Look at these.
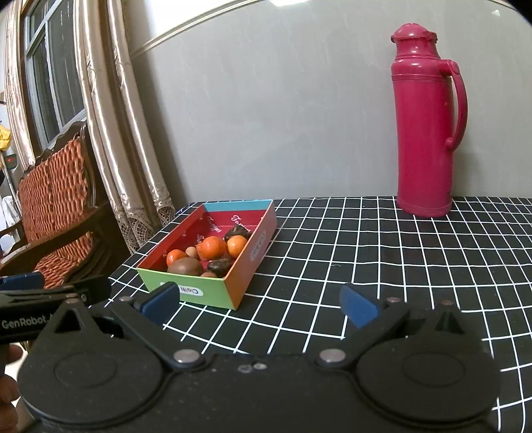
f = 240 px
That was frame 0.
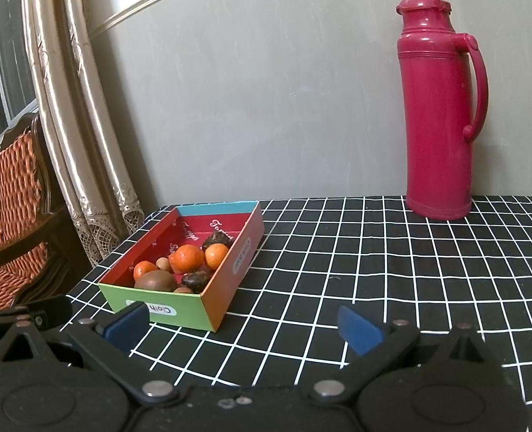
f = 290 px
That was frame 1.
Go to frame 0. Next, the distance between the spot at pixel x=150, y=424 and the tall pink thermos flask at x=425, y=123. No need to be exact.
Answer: Roughly 505 mm.
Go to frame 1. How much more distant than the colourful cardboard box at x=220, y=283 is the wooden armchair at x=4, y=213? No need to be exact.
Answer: 514 mm.
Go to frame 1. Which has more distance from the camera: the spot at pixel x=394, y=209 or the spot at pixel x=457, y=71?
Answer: The spot at pixel x=394, y=209 is more distant.
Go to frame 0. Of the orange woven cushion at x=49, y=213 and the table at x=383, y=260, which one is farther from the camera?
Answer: My answer is the orange woven cushion.
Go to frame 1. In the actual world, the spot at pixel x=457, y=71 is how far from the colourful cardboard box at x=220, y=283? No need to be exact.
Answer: It comes to 464 mm.
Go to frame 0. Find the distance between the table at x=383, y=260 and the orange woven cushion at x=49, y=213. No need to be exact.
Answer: Around 1483 mm.
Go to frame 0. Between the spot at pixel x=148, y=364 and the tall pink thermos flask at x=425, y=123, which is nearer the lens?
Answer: The spot at pixel x=148, y=364 is closer to the camera.
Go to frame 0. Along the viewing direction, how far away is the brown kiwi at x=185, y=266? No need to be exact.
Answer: Maybe 371 mm.
